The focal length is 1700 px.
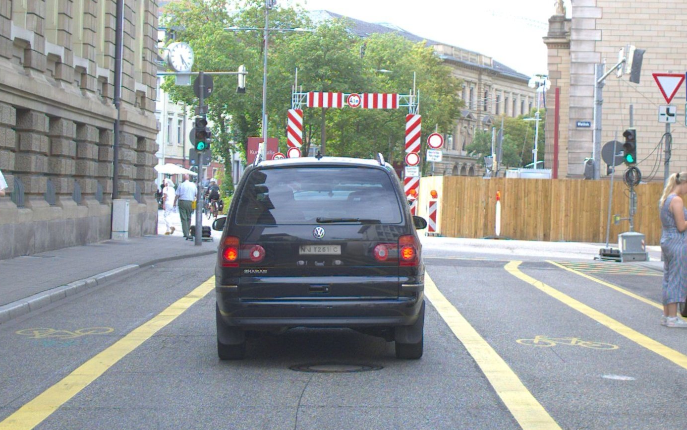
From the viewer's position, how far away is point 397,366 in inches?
564

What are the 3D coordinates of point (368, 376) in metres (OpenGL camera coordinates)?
(0.20, -1.29, -13.71)

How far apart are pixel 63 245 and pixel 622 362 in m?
19.2

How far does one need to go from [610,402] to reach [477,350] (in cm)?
359

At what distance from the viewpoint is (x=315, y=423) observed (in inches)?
428

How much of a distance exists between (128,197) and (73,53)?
28.5 ft

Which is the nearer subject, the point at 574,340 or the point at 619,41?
the point at 574,340

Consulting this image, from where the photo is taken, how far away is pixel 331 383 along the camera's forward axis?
1314 cm

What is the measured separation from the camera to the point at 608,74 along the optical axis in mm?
59324

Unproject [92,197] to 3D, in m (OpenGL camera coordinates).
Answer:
(-5.52, 0.39, -37.21)

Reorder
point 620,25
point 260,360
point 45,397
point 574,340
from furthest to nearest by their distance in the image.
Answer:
point 620,25
point 574,340
point 260,360
point 45,397

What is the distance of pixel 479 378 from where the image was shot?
1361 cm

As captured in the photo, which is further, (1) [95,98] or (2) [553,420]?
(1) [95,98]

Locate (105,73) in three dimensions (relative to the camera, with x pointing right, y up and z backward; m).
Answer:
(-5.38, 3.18, -38.25)

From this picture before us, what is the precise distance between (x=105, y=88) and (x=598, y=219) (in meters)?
21.1

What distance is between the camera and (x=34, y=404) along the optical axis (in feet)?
39.1

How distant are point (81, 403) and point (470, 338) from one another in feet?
19.8

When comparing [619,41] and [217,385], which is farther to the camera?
[619,41]

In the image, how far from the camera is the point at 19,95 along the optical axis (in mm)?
28807

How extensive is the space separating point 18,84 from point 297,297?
52.0 ft

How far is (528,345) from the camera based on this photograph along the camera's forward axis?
54.7 ft

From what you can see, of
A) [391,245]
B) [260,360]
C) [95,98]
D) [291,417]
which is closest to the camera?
[291,417]

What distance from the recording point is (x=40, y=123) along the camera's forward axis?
31.5 metres
